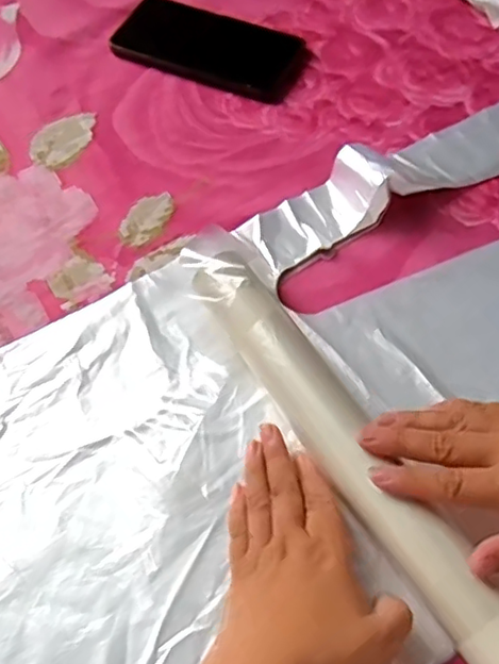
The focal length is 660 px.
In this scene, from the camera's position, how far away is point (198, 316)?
44.5cm

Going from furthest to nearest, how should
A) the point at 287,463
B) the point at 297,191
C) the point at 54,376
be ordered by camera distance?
the point at 297,191
the point at 54,376
the point at 287,463

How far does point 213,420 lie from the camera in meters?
0.407

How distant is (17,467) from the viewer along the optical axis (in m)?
0.397

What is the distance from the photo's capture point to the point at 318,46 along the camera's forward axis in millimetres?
581

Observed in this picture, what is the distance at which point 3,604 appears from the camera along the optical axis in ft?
1.179

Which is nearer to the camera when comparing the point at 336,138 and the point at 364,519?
the point at 364,519

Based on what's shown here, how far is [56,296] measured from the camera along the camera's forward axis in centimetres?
46.4

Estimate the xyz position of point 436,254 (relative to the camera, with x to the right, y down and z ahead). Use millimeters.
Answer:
(135, -55, 470)

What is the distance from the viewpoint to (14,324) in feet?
1.489

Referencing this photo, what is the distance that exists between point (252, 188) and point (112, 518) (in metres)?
0.261

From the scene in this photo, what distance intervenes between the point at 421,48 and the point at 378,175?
0.590 feet

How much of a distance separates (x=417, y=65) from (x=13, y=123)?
13.41 inches

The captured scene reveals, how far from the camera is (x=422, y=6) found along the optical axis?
1.966ft

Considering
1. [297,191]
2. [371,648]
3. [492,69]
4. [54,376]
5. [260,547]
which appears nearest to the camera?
[371,648]

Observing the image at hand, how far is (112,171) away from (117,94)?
0.275ft

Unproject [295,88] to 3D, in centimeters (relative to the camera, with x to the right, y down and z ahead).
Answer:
(3.9, -20.4, 55.8)

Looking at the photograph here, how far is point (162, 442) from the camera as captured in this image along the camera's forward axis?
397mm

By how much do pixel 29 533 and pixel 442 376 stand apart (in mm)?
266

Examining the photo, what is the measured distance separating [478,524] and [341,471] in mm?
77

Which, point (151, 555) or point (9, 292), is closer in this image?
point (151, 555)

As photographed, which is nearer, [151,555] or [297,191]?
[151,555]

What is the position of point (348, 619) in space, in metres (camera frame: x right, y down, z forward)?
(0.046, 0.133, 0.296)
